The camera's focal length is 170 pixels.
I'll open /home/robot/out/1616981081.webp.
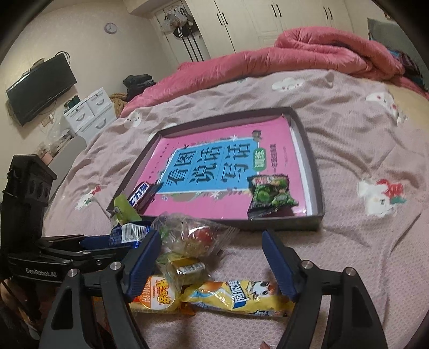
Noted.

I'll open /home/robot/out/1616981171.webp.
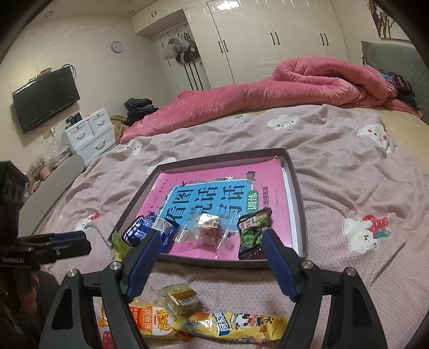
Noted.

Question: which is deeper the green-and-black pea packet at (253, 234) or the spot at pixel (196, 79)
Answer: My answer is the spot at pixel (196, 79).

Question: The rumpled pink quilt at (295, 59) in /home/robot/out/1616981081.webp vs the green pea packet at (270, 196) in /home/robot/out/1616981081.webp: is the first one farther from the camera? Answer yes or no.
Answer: Yes

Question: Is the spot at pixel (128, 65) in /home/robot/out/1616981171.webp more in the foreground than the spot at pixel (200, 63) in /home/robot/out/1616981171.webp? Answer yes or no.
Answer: Yes

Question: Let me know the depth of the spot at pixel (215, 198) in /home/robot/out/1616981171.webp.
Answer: It's roughly 29.2 cm from the lens.

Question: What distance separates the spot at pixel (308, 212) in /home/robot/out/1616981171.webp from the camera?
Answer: 21.2 cm, roughly.

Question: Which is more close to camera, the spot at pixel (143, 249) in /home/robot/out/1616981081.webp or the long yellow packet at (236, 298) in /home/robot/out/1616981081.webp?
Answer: The spot at pixel (143, 249) in /home/robot/out/1616981081.webp is nearer the lens.

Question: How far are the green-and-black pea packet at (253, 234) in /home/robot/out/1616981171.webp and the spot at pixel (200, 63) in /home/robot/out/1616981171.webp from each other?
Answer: 344.4 cm or so.

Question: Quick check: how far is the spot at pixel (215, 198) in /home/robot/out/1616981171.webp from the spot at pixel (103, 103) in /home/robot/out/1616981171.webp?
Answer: I get 222.4 cm.

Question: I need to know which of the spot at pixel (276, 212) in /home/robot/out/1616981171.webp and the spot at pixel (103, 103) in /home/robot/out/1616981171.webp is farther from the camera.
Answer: Farther: the spot at pixel (103, 103) in /home/robot/out/1616981171.webp

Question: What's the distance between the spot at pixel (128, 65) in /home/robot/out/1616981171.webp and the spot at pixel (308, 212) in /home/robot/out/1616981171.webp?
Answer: Somewhere around 299.7 cm.

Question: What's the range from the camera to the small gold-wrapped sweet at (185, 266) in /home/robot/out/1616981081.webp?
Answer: Around 13.7 cm.

